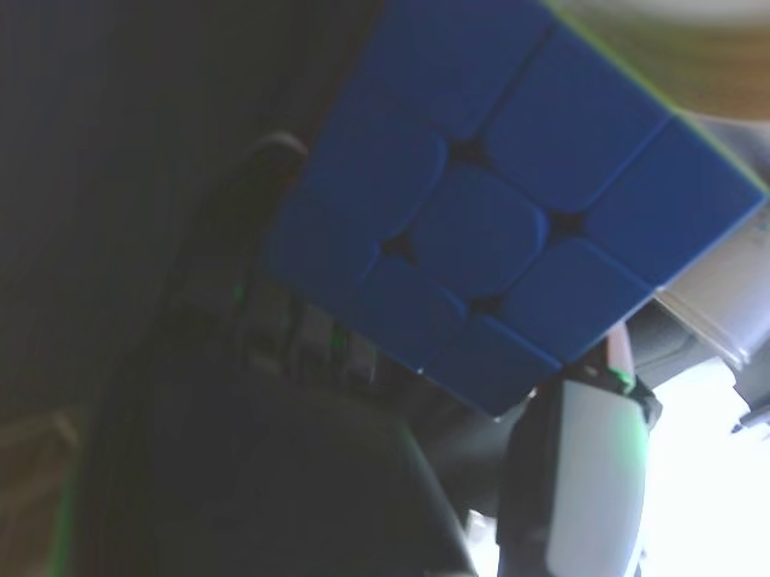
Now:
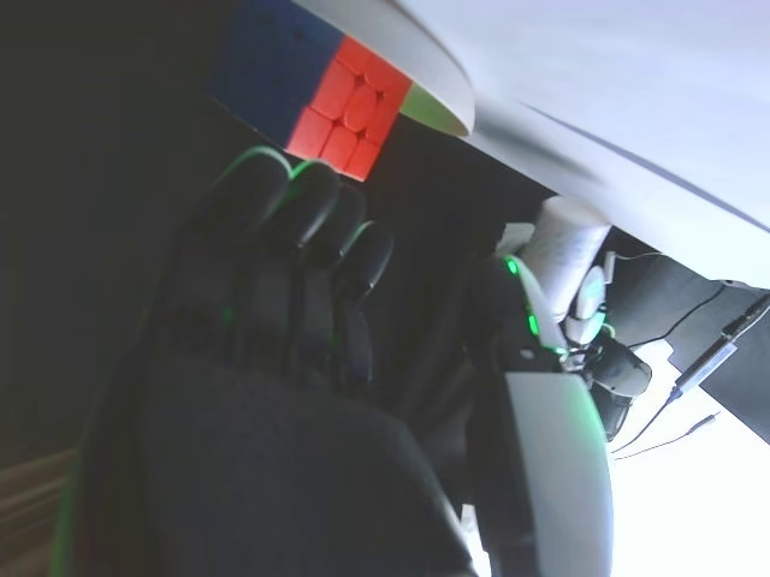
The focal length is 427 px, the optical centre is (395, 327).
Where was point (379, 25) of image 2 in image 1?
out of view
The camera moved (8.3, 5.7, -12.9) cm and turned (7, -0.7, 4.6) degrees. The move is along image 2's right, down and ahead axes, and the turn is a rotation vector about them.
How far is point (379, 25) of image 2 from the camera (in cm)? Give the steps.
Same point in image 1: out of view, so can't triangulate
Depth ≈ 17.9 cm
